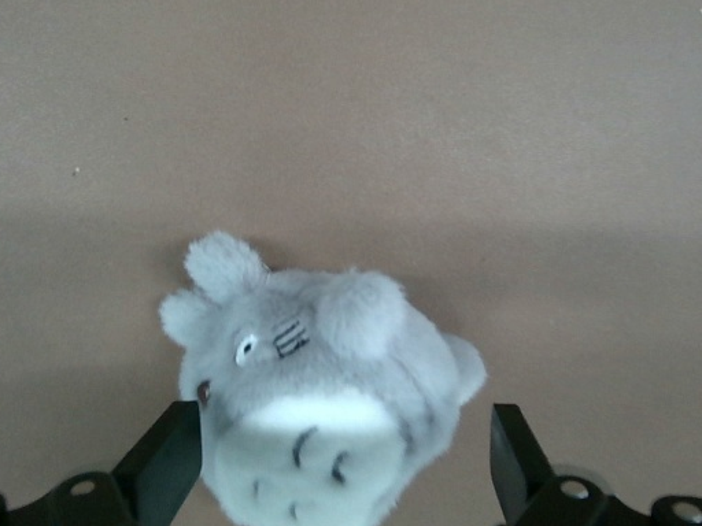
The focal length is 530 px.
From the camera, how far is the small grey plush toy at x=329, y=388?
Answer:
5.3 in
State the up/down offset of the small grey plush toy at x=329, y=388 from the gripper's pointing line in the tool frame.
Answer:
up 1.0 in
